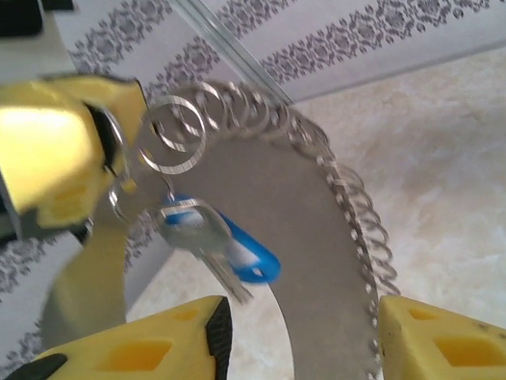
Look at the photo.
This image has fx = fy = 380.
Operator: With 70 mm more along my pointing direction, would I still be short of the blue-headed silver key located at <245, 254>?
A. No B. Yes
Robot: A
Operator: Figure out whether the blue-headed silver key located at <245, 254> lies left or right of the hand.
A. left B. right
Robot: A
